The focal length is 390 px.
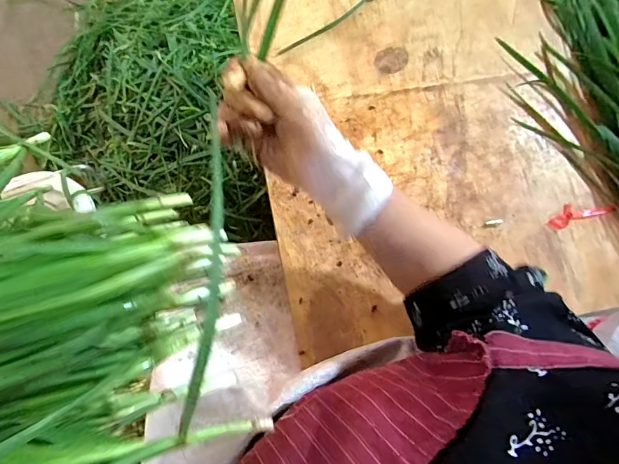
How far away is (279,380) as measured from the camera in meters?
0.388

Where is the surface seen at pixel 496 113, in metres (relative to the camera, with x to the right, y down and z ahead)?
(0.241, -0.154, 0.528)

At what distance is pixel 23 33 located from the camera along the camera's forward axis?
96.7 centimetres

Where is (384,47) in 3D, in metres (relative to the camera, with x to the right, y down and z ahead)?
(0.095, -0.238, 0.514)

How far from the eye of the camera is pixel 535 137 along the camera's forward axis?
0.528m

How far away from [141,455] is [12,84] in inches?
44.12

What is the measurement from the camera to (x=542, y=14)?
569 mm

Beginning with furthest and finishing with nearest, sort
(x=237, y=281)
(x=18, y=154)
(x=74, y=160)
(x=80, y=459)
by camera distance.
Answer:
1. (x=74, y=160)
2. (x=237, y=281)
3. (x=18, y=154)
4. (x=80, y=459)

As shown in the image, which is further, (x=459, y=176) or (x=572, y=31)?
(x=572, y=31)

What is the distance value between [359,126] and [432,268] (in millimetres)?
217

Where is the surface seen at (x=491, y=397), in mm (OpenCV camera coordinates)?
(104, 95, 234)

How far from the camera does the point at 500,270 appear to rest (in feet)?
1.124

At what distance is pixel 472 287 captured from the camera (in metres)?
0.338

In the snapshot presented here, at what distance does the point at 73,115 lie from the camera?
0.933m

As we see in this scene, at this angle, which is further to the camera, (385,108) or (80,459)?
(385,108)

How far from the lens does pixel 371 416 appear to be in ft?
0.860

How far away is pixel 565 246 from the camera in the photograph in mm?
505

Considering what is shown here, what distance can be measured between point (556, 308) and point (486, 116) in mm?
292

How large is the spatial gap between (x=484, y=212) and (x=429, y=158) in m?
0.092

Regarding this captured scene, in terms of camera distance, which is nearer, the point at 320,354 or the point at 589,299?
the point at 320,354

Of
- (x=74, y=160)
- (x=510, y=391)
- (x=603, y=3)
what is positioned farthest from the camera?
(x=74, y=160)

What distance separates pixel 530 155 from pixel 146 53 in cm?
79.9

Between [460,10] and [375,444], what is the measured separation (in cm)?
55.2
